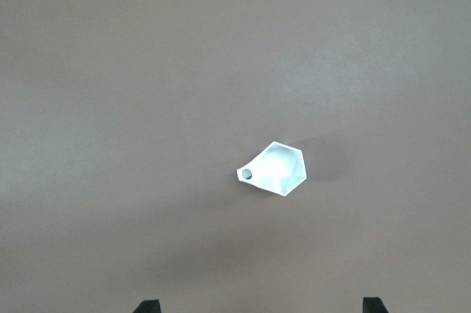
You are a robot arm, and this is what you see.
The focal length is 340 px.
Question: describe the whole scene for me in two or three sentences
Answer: the camera looks at a plain grey-brown surface with soft shadows and a faint sheen. near the middle is a single small whitish angular object, with a round hole at its narrower left end. two dark tips, probably the gripper's fingers, poke in at the bottom edge.

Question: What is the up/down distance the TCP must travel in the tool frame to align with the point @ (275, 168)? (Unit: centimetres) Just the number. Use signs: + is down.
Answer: -3.1

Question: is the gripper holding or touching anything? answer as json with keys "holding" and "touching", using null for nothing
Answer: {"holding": null, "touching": null}

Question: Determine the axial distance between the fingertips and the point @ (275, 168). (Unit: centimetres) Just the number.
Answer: 41.9

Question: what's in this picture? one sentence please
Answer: a small pale, faceted piece with a hole at its narrow end sits on a plain grey-brown surface.

